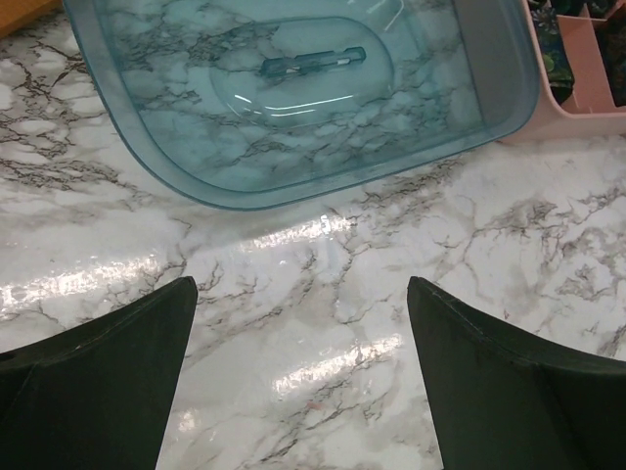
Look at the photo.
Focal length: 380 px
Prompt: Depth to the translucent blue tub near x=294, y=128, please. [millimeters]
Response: Approximately 334mm.

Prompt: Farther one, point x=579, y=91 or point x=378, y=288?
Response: Point x=579, y=91.

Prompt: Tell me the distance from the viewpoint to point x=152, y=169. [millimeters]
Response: Approximately 208mm.

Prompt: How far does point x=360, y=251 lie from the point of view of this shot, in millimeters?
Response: Approximately 339mm.

